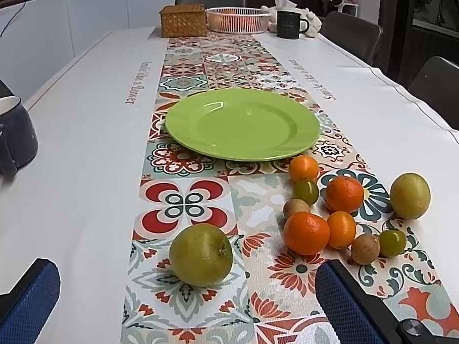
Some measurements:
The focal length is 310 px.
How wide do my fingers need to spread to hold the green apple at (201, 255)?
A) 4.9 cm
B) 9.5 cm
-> A
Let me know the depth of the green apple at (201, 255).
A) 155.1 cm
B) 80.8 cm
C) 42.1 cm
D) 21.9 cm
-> D
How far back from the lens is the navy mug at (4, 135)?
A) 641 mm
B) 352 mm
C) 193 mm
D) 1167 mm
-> B
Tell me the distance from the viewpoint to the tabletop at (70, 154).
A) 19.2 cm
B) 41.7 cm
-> B
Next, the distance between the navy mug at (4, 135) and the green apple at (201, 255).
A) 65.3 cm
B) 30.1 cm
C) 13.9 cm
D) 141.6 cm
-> B
